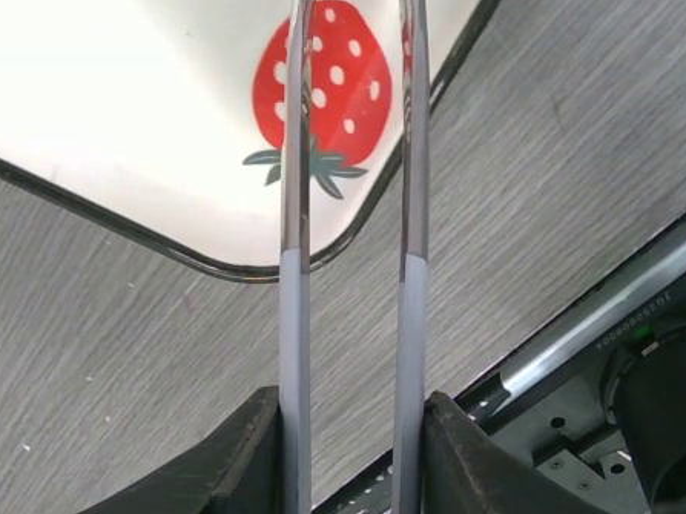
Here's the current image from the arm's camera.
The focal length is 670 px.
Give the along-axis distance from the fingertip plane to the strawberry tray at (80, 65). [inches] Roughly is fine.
5 in in the pointing direction.
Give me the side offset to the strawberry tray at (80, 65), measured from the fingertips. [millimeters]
Roughly 87 mm left.
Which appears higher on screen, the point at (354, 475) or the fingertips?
The fingertips are higher in the image.
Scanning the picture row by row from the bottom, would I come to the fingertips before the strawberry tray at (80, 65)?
Yes.
